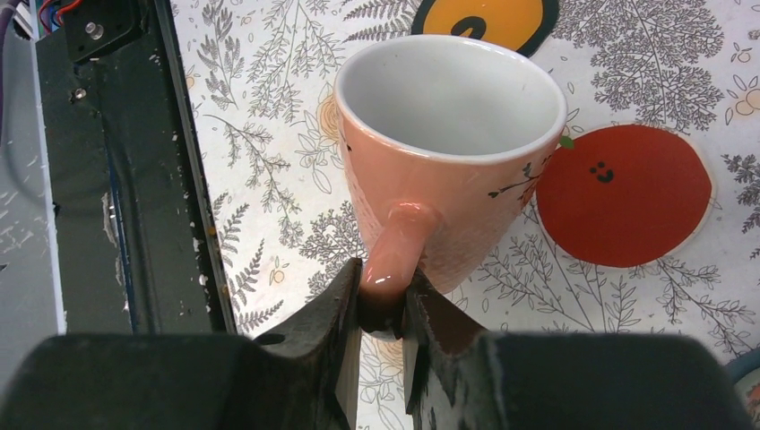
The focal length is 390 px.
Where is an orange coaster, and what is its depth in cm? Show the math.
Position in the image: (624, 190)
Edge pixels: (549, 232), (698, 158)
Size in the image = sqrt((698 - 549)^2 + (232 - 158)^2) = 166 px
Actual size: about 8.5 cm
Depth = focal length * actual size / size in the image = 390 * 8.5 / 166 = 20.0 cm
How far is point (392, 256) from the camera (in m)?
0.113
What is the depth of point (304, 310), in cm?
9.4
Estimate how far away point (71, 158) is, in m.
0.314
